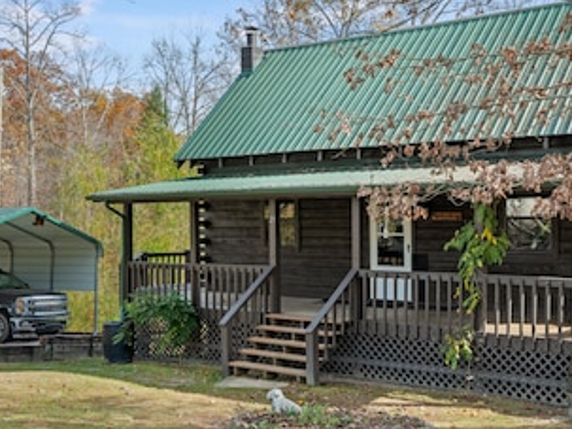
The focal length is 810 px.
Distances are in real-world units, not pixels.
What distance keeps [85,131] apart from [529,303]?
31818 millimetres

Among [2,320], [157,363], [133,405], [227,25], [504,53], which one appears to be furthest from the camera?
[227,25]

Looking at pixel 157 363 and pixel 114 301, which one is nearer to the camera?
pixel 157 363

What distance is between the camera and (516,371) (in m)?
11.9

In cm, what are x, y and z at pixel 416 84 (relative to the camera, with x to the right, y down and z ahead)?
(275, -274, 1687)

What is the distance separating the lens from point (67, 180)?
87.9ft

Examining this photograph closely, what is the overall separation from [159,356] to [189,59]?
2750 centimetres

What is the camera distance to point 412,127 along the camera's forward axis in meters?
15.7

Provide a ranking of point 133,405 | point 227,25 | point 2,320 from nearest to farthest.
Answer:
point 133,405 → point 2,320 → point 227,25

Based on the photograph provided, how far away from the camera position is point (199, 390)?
1286cm

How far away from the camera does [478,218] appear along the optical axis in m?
11.8

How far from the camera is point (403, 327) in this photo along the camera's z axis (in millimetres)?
12963

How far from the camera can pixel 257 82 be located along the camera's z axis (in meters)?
20.3

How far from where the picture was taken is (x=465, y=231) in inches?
474

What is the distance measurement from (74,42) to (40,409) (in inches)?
1153

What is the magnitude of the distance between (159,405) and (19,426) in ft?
7.01

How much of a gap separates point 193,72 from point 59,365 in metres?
26.6

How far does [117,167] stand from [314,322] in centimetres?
2580

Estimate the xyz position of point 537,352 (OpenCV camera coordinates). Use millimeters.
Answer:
(3726, 2046, 11653)

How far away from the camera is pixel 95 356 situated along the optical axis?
1874 centimetres

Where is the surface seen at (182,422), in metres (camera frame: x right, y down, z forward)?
(-1.30, 2.63, 10.31)

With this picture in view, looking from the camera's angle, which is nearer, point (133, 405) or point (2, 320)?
point (133, 405)

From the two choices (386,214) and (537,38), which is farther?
(537,38)
